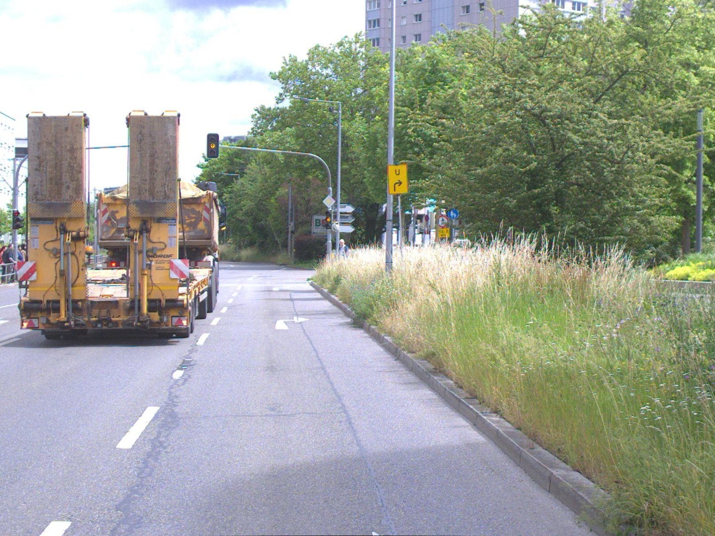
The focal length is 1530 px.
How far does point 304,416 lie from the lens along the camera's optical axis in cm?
1360

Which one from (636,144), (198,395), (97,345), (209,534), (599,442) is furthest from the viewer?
(636,144)

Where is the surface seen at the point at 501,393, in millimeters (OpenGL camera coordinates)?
(1179, -1017, -12533)

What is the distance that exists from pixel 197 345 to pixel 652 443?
1567 centimetres

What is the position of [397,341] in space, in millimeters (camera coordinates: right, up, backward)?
(579, -1075, -22442)

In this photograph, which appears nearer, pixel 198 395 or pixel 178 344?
pixel 198 395

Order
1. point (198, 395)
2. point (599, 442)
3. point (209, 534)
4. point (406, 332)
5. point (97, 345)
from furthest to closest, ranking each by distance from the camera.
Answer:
1. point (97, 345)
2. point (406, 332)
3. point (198, 395)
4. point (599, 442)
5. point (209, 534)

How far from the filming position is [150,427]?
12.8 m

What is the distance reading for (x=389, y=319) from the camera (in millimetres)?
25845

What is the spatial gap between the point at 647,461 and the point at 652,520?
16.8 inches

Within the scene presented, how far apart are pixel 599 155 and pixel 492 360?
61.1 ft

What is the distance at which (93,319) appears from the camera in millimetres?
22710

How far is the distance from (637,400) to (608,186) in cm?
2457

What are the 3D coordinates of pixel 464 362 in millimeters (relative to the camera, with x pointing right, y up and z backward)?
(1030, -900, -14708)

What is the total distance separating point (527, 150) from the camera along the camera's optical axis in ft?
104

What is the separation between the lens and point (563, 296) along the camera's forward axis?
1656 centimetres

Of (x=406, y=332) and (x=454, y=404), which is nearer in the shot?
(x=454, y=404)

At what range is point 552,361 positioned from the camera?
39.1 ft

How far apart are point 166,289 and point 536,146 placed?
12.3m

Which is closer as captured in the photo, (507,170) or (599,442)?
(599,442)

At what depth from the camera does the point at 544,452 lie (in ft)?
34.0

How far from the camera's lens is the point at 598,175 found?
31096mm

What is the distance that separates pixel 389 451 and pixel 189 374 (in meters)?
7.08
